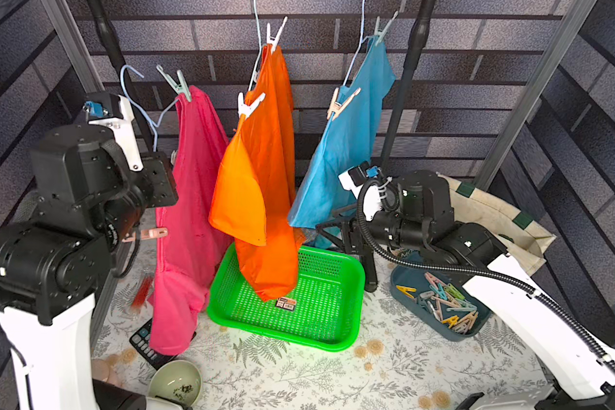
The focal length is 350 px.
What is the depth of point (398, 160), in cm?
119.8
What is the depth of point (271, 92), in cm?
73.2
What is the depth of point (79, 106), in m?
0.930
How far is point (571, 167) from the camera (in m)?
0.852
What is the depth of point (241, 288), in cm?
98.7
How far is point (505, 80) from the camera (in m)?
0.971
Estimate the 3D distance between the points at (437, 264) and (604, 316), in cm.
56.0
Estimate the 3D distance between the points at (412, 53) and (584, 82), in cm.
48.3
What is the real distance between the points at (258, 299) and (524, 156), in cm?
87.4
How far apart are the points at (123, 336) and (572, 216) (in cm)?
115.6
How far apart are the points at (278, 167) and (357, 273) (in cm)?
34.9
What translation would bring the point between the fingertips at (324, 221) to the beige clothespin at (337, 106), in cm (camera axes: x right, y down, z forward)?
1.5, -19.6, -6.7
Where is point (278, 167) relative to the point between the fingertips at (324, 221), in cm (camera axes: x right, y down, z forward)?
-9.5, -12.7, 15.3
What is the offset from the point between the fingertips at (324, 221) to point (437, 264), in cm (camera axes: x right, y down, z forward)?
14.3, 6.1, -17.5
